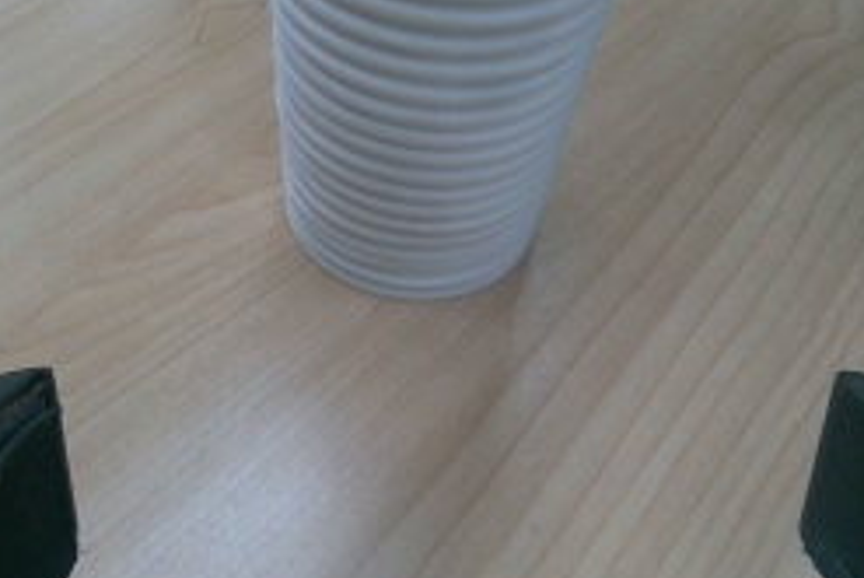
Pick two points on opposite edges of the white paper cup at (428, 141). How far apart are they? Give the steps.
True size ≈ 6.6 cm
Edge pixels: (285, 141), (564, 141)
Size in the image = 564 - 285 = 279 px
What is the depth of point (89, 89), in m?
0.234
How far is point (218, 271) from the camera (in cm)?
20.3
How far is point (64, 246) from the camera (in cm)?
20.3
